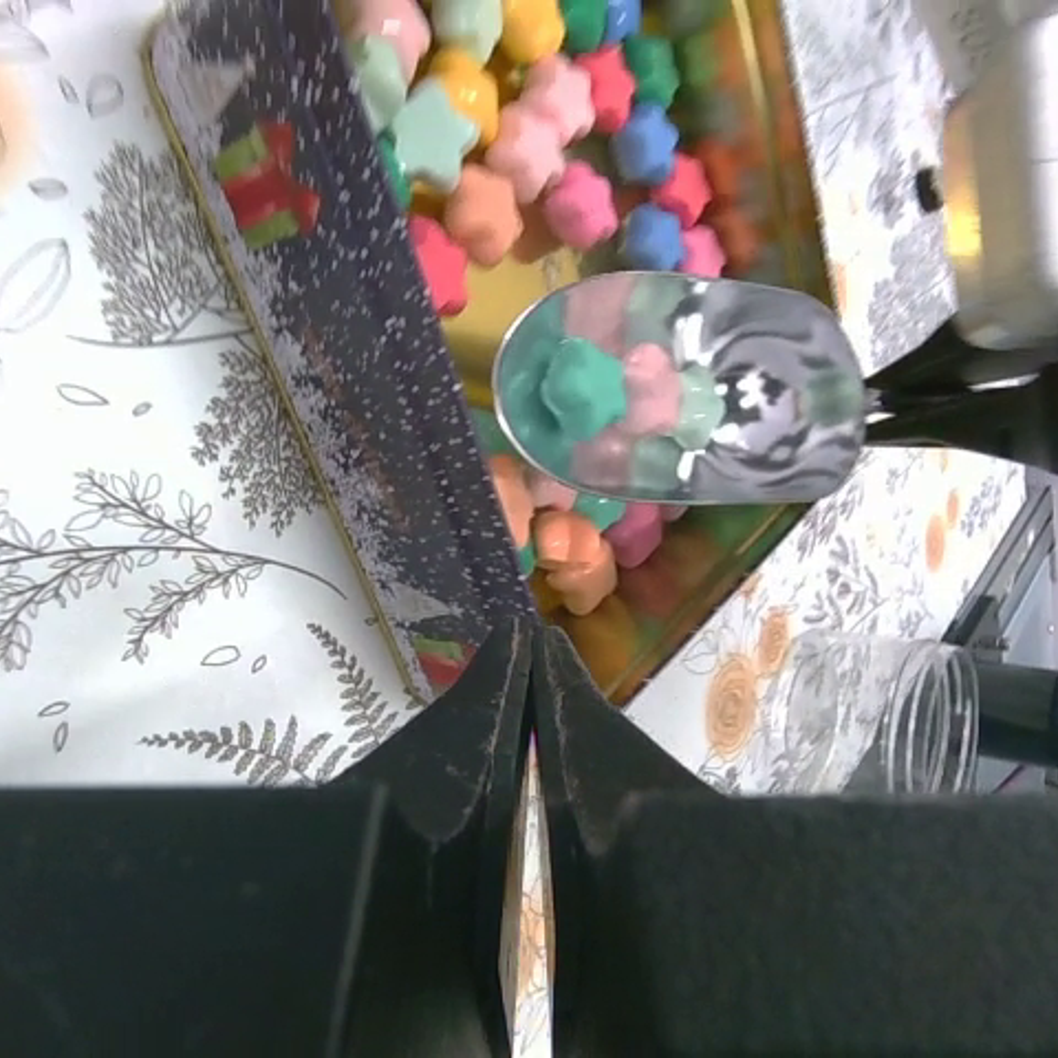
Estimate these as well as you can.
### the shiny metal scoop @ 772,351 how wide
5.8 cm wide.

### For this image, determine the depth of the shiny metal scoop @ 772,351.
About 23.8 cm from the camera.

